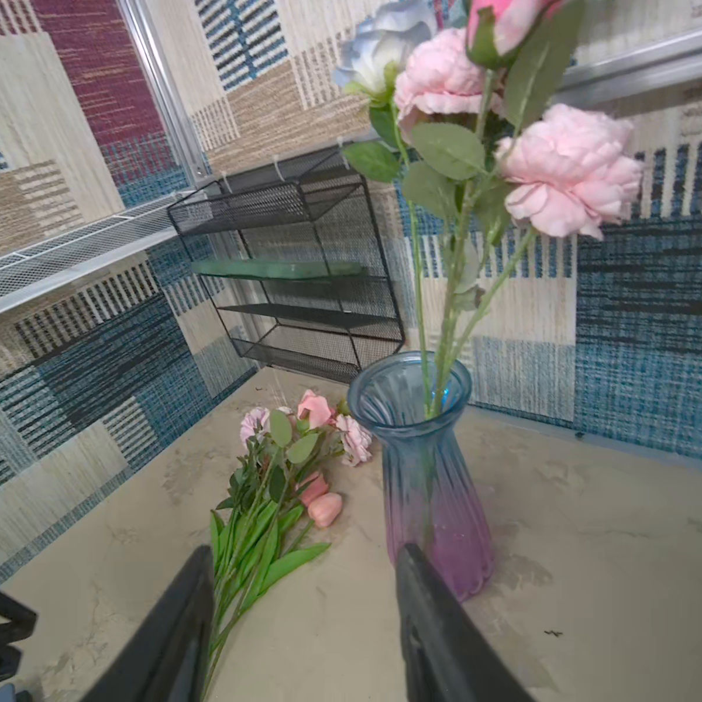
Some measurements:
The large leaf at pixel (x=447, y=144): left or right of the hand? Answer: right
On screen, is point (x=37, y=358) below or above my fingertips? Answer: Above
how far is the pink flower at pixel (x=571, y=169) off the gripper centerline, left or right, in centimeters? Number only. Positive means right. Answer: 14.1
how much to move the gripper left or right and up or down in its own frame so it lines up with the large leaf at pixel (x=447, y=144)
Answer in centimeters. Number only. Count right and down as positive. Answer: [8.6, -8.4]
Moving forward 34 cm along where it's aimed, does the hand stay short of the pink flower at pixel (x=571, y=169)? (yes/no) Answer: No
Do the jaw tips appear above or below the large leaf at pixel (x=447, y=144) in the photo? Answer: Below
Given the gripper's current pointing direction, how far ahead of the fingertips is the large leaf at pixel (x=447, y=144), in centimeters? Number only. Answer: 21.1
